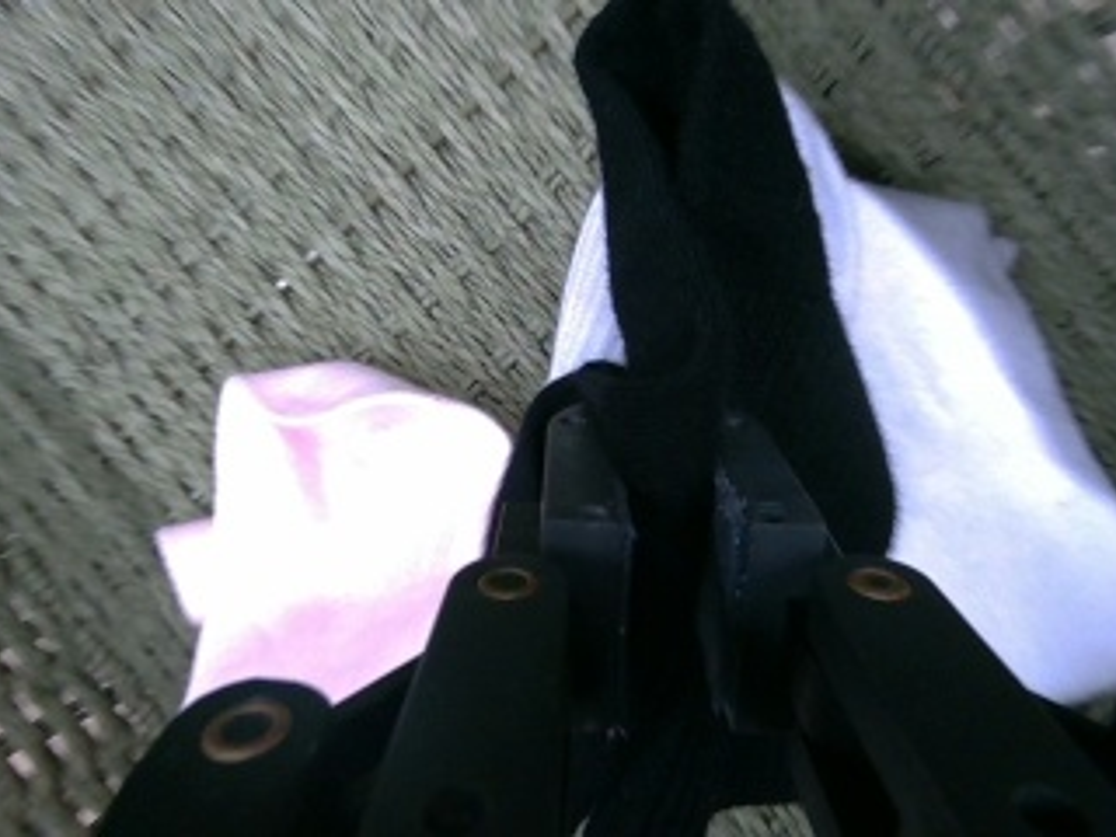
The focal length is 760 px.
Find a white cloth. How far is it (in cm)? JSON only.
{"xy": [1016, 524], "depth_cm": 14.9}
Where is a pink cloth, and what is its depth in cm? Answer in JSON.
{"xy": [357, 462], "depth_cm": 16.7}
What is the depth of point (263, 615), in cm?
16.9
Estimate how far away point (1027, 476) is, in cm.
14.8
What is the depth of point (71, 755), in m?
0.176
